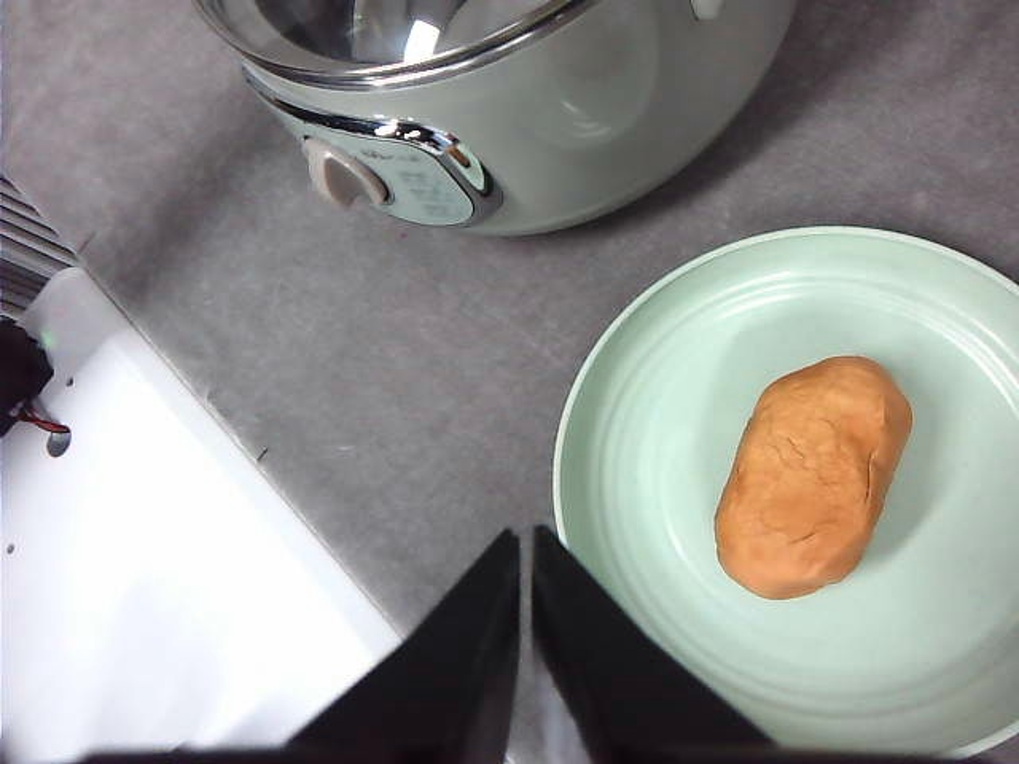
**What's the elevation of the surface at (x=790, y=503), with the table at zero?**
around 5.5 cm

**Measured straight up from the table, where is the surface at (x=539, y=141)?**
around 9.1 cm

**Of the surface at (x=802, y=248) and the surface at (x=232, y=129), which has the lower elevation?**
the surface at (x=232, y=129)

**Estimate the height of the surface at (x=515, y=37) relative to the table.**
around 13.5 cm

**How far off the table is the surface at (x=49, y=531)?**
around 0.0 cm

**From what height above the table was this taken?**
around 31.4 cm

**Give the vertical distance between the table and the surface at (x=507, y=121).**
around 10.6 cm

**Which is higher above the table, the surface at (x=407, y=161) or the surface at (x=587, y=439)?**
the surface at (x=407, y=161)

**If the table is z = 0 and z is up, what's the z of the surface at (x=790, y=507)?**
around 5.4 cm

